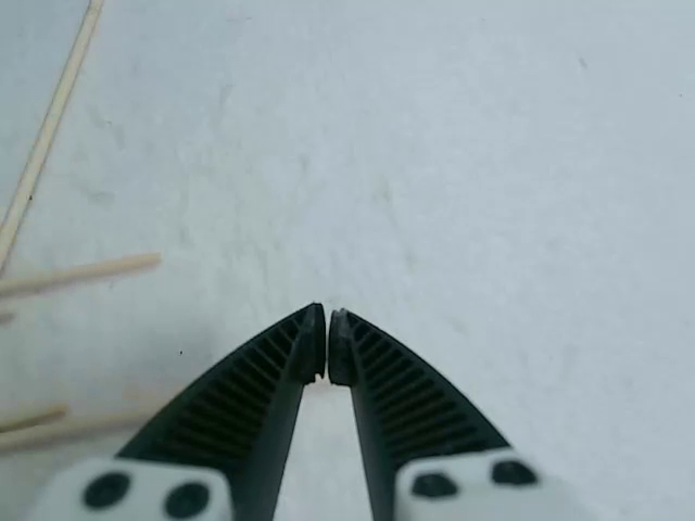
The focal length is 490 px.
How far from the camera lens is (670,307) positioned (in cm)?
21.8

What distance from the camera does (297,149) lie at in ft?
0.774

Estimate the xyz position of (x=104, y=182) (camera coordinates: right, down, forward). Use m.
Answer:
(-0.113, -0.035, 0.220)

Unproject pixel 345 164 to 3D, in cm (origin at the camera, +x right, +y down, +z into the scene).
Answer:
(-0.6, -4.6, 23.5)

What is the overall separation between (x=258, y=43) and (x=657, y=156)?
215 mm

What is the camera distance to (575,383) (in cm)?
20.1

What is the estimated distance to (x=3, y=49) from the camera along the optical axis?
0.808ft

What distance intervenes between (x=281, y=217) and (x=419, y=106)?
9.5 cm

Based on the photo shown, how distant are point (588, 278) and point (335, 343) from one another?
0.470 ft

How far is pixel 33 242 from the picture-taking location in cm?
20.6

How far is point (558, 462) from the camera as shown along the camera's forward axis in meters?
0.188

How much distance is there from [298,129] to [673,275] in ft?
0.619

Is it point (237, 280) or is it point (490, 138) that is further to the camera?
point (490, 138)

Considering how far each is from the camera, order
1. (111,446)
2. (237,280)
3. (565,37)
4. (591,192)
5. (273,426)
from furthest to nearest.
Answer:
1. (565,37)
2. (591,192)
3. (237,280)
4. (111,446)
5. (273,426)

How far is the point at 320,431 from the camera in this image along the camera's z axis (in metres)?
0.185

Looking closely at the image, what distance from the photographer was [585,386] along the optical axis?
0.201 m

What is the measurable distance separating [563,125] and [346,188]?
0.395 ft

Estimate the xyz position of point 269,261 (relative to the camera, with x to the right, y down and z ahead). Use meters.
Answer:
(-0.038, 0.000, 0.211)

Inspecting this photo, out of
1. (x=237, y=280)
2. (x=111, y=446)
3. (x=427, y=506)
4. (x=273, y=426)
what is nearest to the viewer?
(x=427, y=506)

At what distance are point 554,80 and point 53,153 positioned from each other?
0.254m

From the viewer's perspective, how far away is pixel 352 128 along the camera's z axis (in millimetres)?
243

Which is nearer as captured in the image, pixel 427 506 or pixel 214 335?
pixel 427 506
